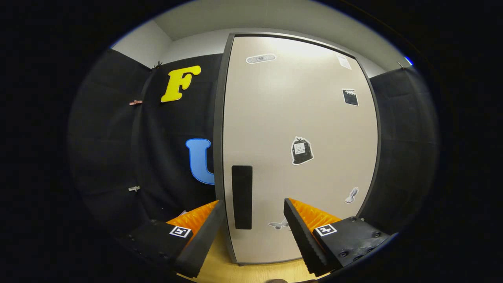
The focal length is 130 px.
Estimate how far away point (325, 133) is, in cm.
20.4
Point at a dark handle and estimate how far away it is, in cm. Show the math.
Pixel: (241, 171)
Endpoints: (232, 197), (252, 197)
Span in pixels = 252 - 232 = 20 px
Physical span ~ 3.3 cm
Distance from the camera = focal length * physical span / span in pixels = 130 * 3.3 / 20 = 21.4 cm
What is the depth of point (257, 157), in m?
0.20
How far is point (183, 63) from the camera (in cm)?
66.4
